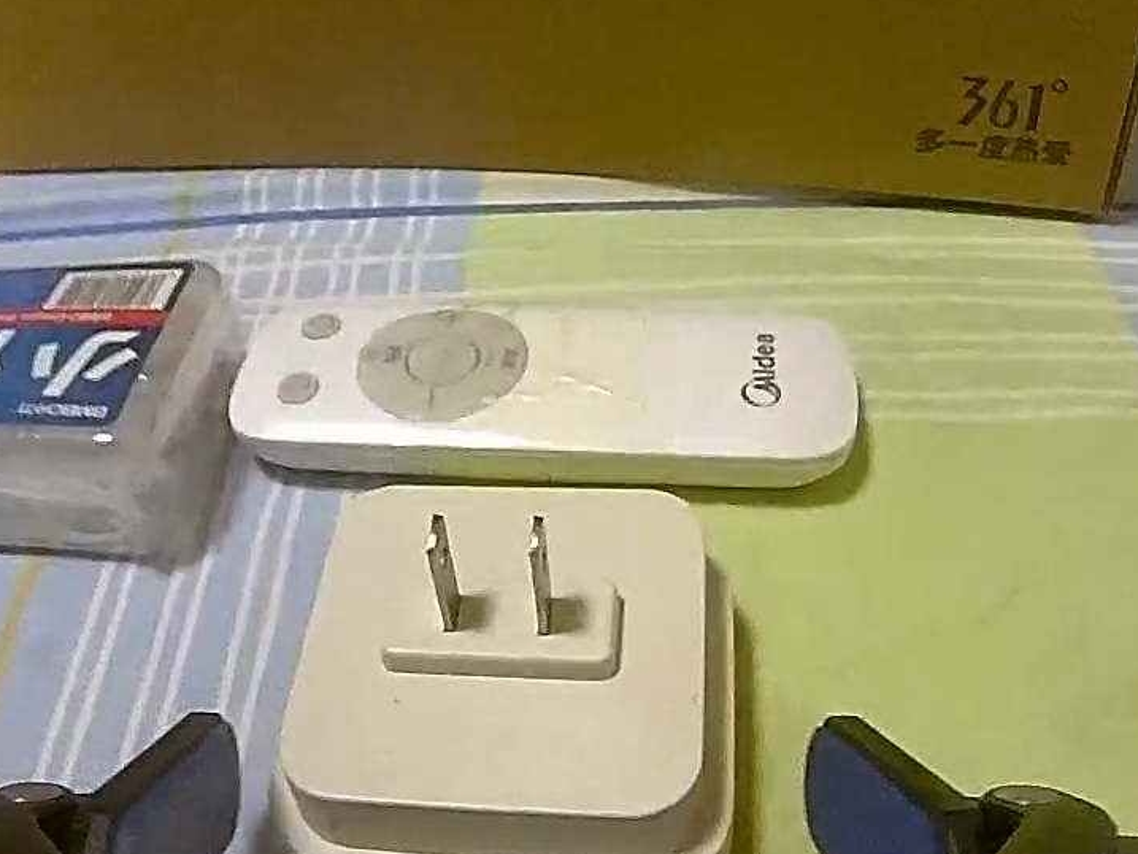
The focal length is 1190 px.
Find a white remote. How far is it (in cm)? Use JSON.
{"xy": [542, 396], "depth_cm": 20.9}
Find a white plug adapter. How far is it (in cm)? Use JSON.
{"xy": [510, 721], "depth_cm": 12.8}
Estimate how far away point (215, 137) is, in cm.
28.8
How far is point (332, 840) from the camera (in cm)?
13.3
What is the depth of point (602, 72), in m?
0.256
